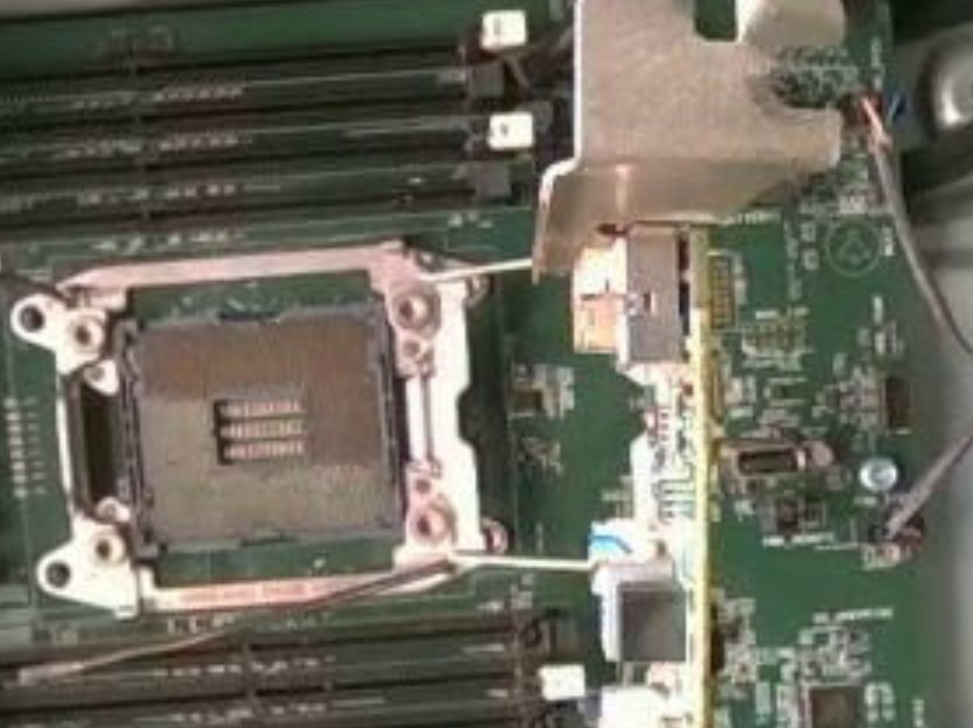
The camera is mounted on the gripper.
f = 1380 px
Which direction, right or left, gets the CPU socket over to the motherboard near <824, 638>?
A. right B. left
A. right
Considering only width, is the CPU socket narrow enough to pass between fingers opened to 200 mm?
A. Yes B. No
A. Yes
Compared with the CPU socket, is the motherboard near <824, 638> down or up in the picture?
A. up B. down
B. down
